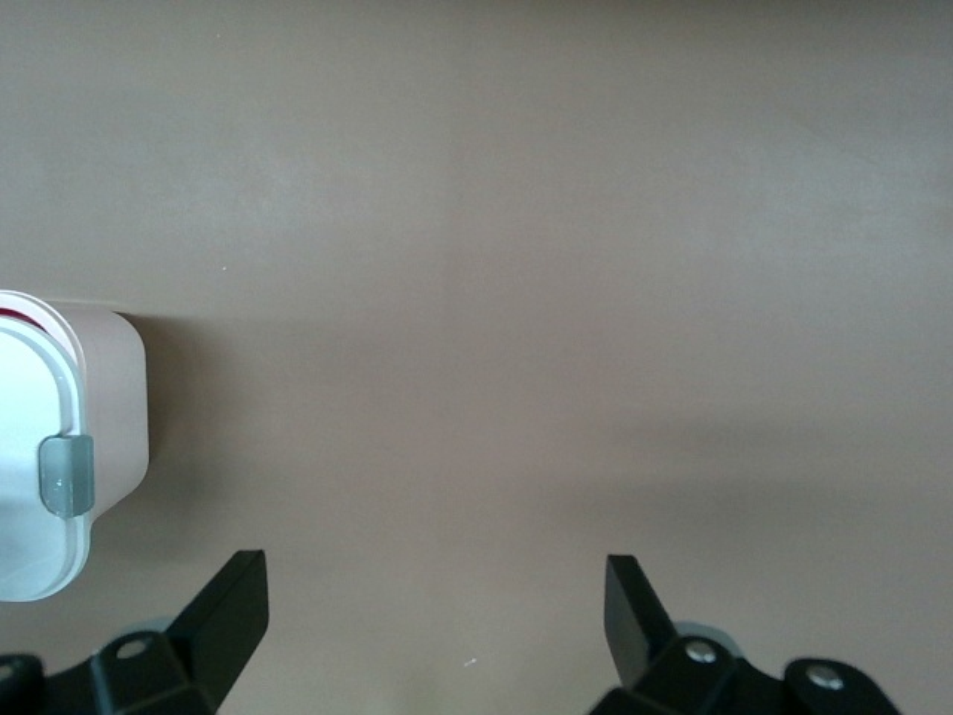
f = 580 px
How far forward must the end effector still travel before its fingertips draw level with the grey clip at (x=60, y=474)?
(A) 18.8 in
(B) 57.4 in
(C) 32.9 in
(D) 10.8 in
D
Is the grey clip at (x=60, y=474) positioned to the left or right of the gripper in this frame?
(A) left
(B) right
A
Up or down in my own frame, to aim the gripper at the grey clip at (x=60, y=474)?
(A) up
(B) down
B
